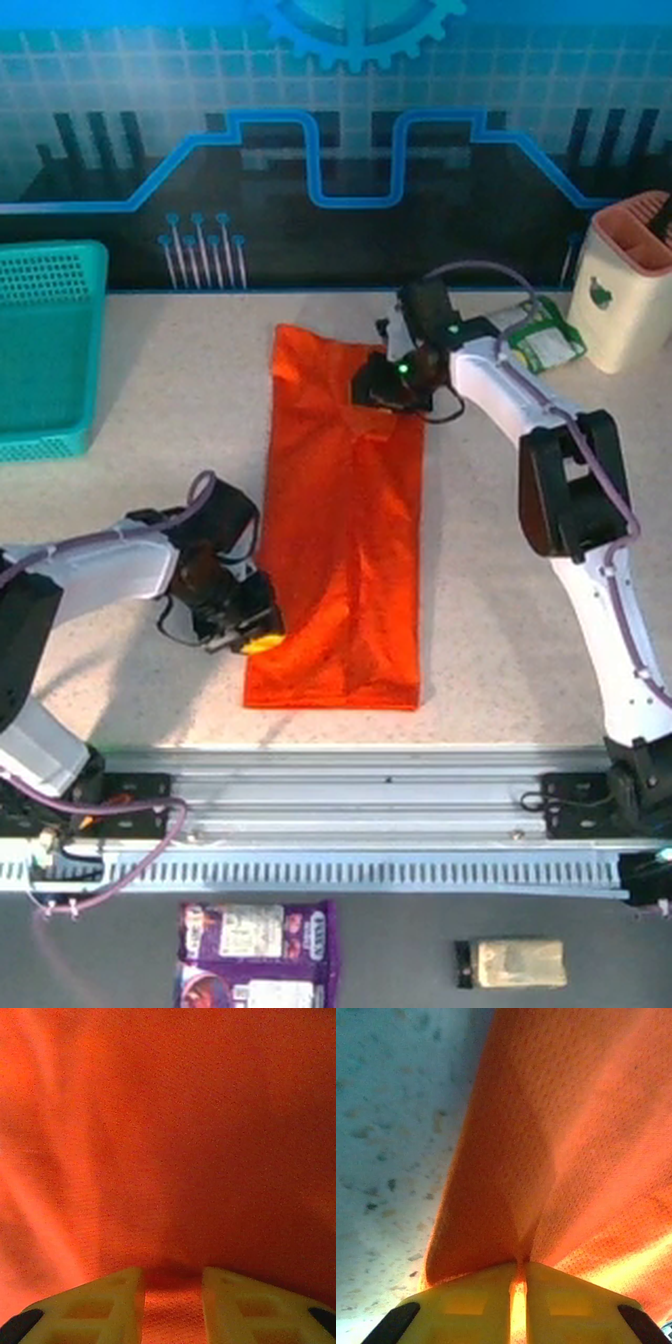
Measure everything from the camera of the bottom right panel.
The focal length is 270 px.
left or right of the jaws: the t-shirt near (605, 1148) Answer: right
